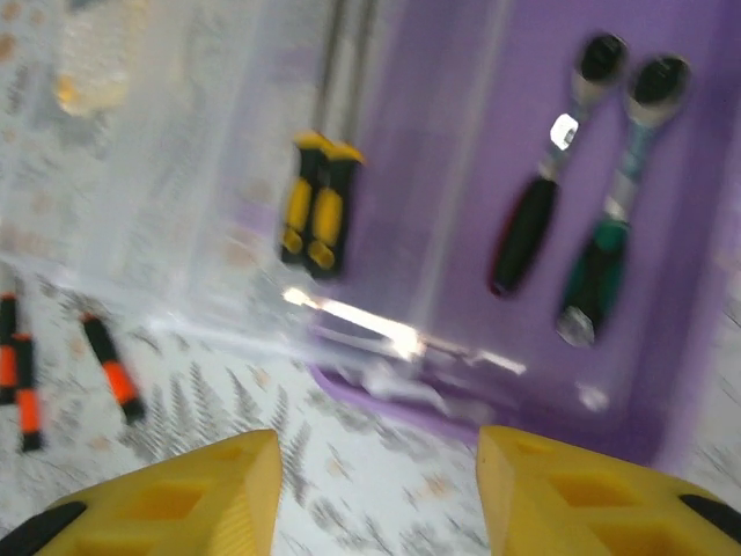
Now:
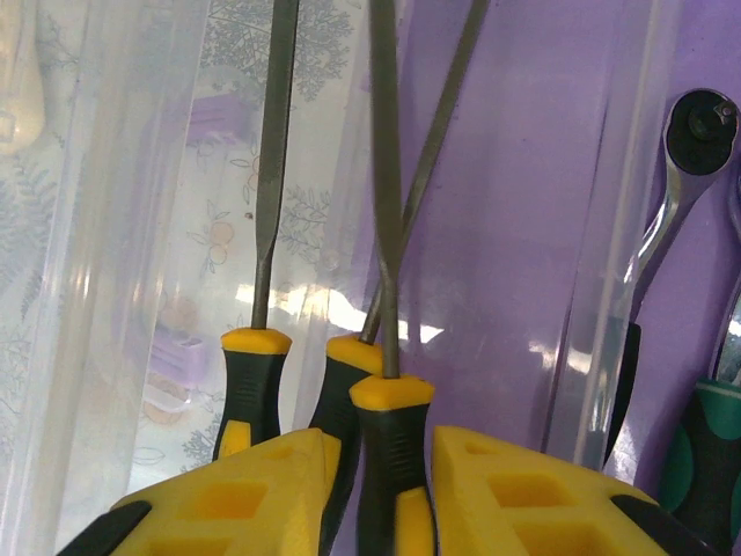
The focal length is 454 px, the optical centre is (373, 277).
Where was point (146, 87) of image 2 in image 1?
[251, 46]
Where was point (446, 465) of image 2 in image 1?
on the gripper
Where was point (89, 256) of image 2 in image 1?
[200, 156]
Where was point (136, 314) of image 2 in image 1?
[227, 193]
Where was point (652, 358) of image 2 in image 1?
[569, 212]
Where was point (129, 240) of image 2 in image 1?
[228, 144]
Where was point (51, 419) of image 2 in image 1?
[161, 267]
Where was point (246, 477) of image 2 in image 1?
on the gripper
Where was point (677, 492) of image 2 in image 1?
[572, 287]
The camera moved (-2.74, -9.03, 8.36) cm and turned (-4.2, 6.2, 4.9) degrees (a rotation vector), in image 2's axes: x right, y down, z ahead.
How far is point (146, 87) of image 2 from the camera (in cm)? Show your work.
Same point in image 1: (251, 46)
Lens distortion: small
Corrected for the turn = (251, 46) rotated by (4.2, -6.2, -4.9) degrees = (167, 7)
Disparity in y = 7 - 87 = -80 px
Pixels from centre = 7 - 277 = -270 px
Depth = (focal length * move down - pixels from centre * move ahead) / disparity = (454 * (-9.03) - (-270) * 8.36) / (-80) = (-4099.62 - (-2257.2)) / (-80) = -1842.42 / (-80) = 23.0 cm
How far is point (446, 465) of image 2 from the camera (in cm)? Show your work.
Same point in image 1: it moves with the camera, so can't triangulate
Depth by eye: about 7.9 cm
